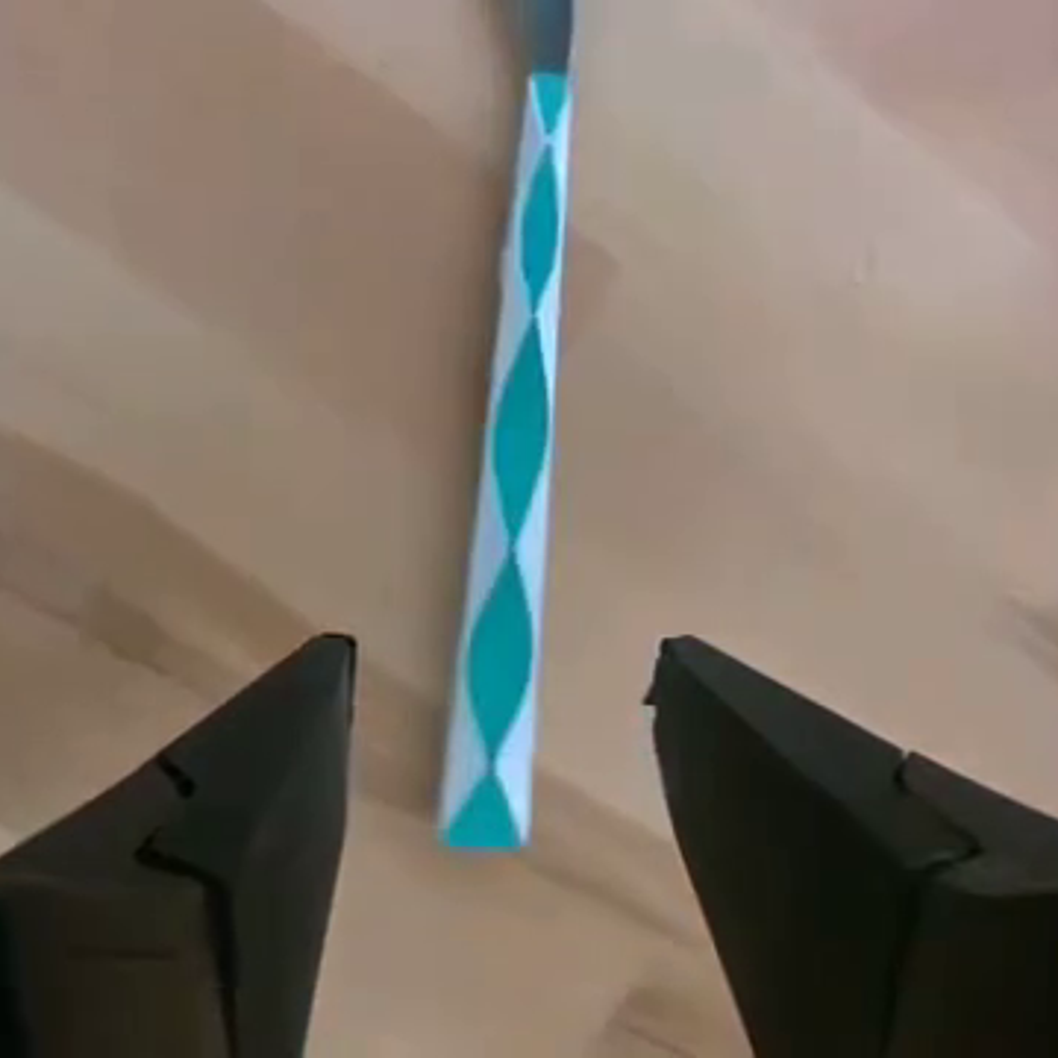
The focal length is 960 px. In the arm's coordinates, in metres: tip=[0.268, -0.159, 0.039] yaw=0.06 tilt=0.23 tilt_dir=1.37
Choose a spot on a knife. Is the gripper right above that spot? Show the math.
Knife: at (509, 468)
Spot straight below the gripper: (478, 607)
Error right in the image ≈ 0.004 m
Error up in the image ≈ 0.022 m
Image right, in the arm's axes = (cos(yaw), sin(yaw)) = (cos(0.06), sin(0.06)) = (0.998, 0.060)
Image up, in the arm's axes = (-sin(yaw), cos(yaw)) = (-0.060, 0.998)
Move = error right × image right + error up × image up = 0.004 × (0.998, 0.060) + 0.022 × (-0.060, 0.998) = (0.003, 0.022) m
Target = tip + move = (0.268, -0.159) + (0.003, 0.022) = (0.271, -0.137) m
Length of the move = √(0.003² + 0.022²) = 0.022 m
Lined up (within 0.02 m)? 0.022 ≥ 0.02, so no
